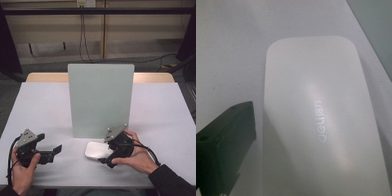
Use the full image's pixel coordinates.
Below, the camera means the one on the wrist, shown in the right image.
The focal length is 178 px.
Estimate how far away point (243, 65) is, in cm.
14.4
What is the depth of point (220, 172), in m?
0.060
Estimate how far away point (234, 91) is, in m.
0.135
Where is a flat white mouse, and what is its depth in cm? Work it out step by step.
Position in the image: (313, 82)
Opposite edges: (264, 116), (374, 116)
Span in the image = 374 - 264 = 110 px
Real span ~ 6.8 cm
Distance = focal length * real span / span in the image = 178 * 6.8 / 110 = 11.0 cm
